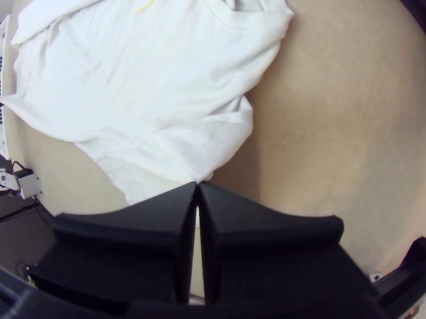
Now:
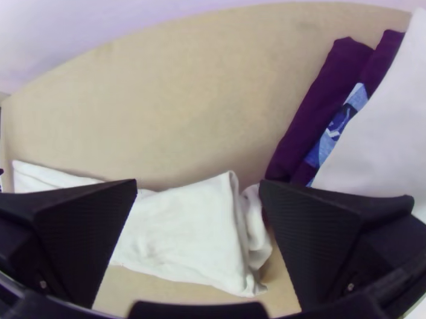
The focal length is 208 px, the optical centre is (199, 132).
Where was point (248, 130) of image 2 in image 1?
out of view
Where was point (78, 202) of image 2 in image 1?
on the gripper
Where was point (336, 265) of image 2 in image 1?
on the gripper
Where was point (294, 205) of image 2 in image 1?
on the gripper
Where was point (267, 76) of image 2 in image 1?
out of view
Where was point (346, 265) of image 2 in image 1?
on the gripper
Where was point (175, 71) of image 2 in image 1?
out of view
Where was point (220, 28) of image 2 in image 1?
out of view
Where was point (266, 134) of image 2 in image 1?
out of view
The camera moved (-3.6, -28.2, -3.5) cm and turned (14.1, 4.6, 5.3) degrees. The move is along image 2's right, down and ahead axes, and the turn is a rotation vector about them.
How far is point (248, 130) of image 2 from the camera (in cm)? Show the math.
Match in image 1: out of view, so can't triangulate
Depth by eye ≈ 23.0 cm
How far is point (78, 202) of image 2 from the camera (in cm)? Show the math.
Match in image 1: it moves with the camera, so can't triangulate
Depth by eye ≈ 5.9 cm
